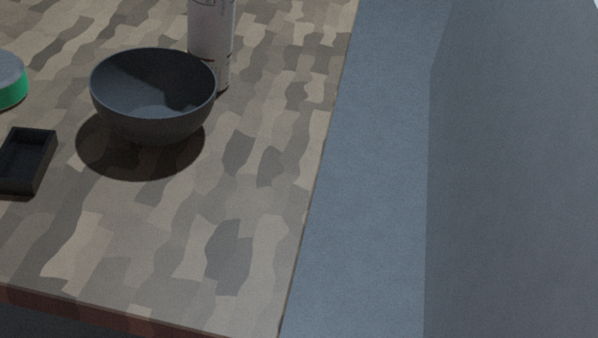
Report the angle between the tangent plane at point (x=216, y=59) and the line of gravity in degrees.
0

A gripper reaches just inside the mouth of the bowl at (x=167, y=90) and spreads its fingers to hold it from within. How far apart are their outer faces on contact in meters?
0.126

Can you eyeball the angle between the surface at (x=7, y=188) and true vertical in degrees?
0

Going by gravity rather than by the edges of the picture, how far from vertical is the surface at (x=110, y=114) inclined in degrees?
3

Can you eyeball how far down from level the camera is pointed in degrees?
42

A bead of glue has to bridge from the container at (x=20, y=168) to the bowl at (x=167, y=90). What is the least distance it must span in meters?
0.045

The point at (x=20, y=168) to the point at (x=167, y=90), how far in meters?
0.183

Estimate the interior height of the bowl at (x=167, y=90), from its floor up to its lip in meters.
0.059

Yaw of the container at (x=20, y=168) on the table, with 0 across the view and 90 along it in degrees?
89

